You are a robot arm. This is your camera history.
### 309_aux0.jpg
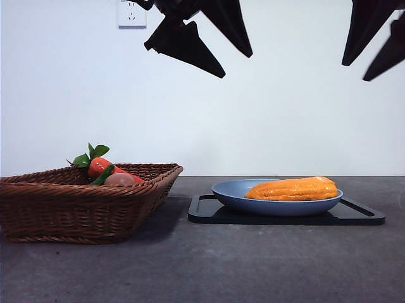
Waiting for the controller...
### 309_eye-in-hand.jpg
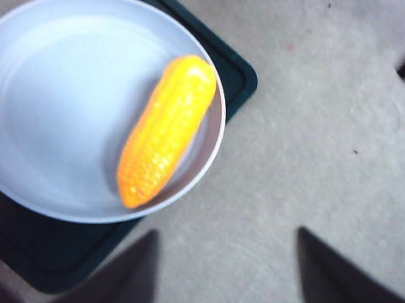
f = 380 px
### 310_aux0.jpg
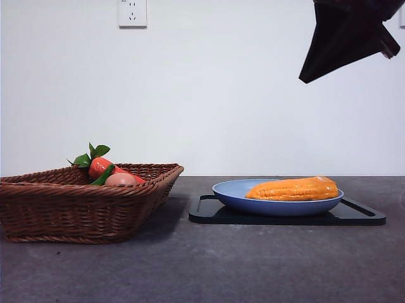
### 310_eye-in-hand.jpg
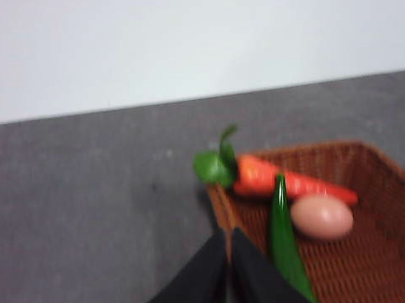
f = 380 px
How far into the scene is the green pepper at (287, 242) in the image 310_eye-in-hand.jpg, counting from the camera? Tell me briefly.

13.1 in, roughly.

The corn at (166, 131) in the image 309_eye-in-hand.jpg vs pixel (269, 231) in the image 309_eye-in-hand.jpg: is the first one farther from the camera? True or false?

false

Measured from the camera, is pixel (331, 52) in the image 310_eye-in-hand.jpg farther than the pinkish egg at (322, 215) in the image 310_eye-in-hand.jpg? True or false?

true

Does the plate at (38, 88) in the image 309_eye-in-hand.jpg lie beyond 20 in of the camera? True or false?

false

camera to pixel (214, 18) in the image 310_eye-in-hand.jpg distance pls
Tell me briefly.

26.9 in, roughly.

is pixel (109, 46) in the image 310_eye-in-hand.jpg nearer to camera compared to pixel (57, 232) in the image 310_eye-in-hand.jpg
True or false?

false

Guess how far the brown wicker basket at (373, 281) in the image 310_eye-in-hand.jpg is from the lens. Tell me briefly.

12.7 in.

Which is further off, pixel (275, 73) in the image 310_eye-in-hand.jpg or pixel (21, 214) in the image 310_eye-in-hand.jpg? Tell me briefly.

Pixel (275, 73) in the image 310_eye-in-hand.jpg.

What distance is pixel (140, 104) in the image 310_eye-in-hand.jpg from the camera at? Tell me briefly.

Around 29.0 in.

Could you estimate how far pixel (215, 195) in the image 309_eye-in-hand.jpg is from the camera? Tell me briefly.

About 13.3 in.

